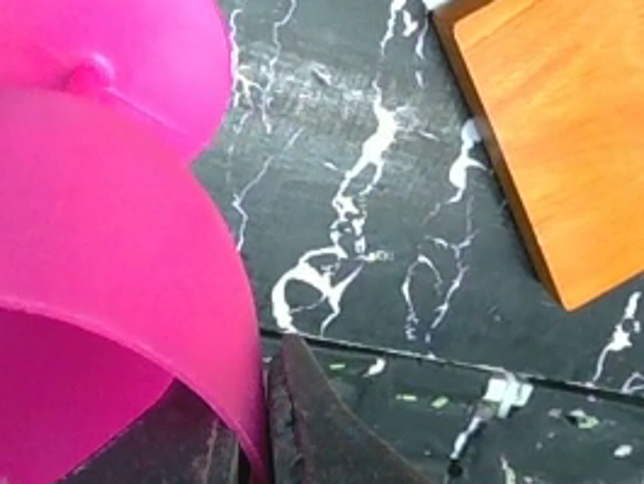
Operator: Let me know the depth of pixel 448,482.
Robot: ~400 mm.
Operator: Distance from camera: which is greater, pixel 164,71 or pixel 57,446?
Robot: Pixel 164,71.
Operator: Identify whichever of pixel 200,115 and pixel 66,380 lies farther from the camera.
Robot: Pixel 200,115.
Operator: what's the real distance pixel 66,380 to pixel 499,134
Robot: ~187 mm.
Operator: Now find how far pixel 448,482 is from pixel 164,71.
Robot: ~233 mm.
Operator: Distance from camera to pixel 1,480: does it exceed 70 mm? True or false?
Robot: True.
